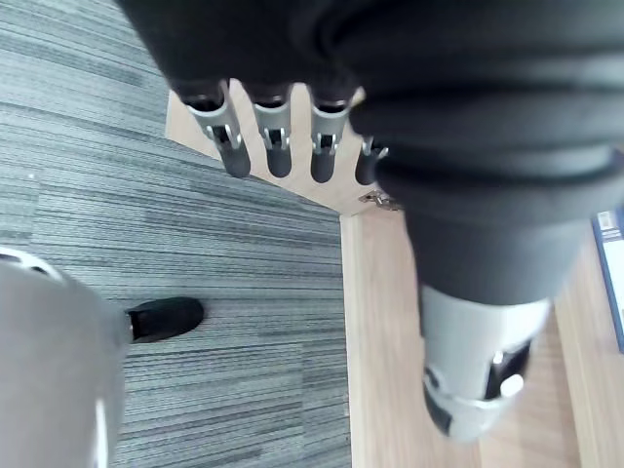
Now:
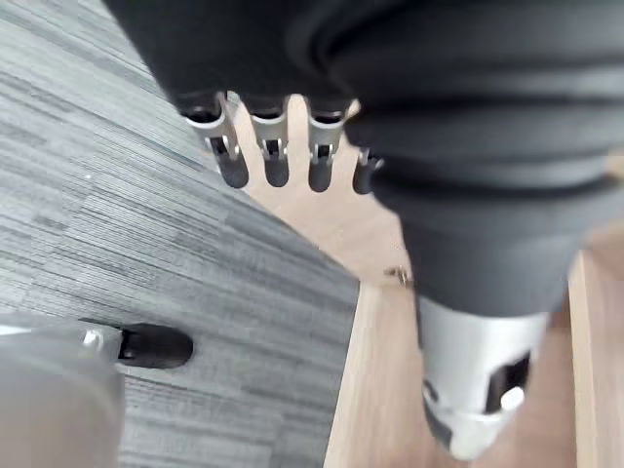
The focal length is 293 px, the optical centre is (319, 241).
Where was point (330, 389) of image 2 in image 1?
[335, 314]
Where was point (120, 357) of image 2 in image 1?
[137, 337]
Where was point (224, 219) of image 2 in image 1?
[189, 187]
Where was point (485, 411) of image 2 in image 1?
on the gripper
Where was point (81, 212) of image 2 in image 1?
[38, 214]
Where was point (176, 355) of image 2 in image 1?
[190, 322]
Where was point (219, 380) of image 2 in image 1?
[236, 334]
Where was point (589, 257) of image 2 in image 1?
hidden
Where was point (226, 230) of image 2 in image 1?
[195, 197]
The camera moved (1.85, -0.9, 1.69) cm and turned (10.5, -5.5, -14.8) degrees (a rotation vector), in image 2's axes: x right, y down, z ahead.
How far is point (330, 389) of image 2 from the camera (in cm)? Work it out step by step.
Match in image 1: (335, 314)
Lens distortion: small
Corrected for the turn = (335, 314) rotated by (-10.5, 5.5, 14.8) degrees = (337, 380)
Disparity in y = 380 − 389 = -9 px, too small to triangulate
Estimated depth ≈ 63.6 cm
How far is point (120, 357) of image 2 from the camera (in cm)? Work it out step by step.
Match in image 1: (137, 337)
Lens distortion: small
Corrected for the turn = (137, 337) rotated by (-10.5, 5.5, 14.8) degrees = (139, 344)
Disparity in x = 139 − 120 = 19 px
Pixels from centre = 139 − 319 = -180 px
Depth = (focal length × move right − pixels from centre × move ahead) ÷ disparity = (293 × 1.85 − (-180) × 1.69) ÷ 19 = (542.05 − (-304.2)) ÷ 19 = 846.25 ÷ 19 = 44.5 cm
